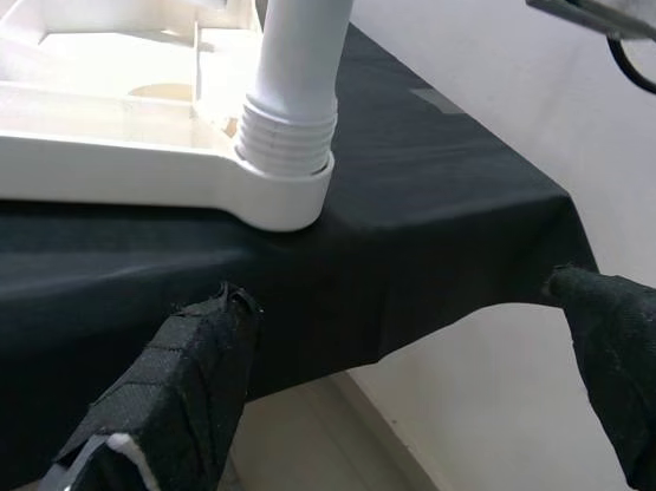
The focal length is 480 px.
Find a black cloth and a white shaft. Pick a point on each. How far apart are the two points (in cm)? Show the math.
Black cloth: pixel (440, 227), depth ~ 34.4 cm
White shaft: pixel (287, 122), depth ~ 23.6 cm
Difference in the image plane ~ 10.0 cm
Depth difference = 34.4 - 23.6 = 10.8 cm
Distance = sqrt(difference in the image plane**2 + depth difference**2) = sqrt(10.0**2 + 10.8**2) = 14.7 cm
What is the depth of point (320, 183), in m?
0.267
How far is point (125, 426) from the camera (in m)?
0.062
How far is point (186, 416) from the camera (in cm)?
7.0
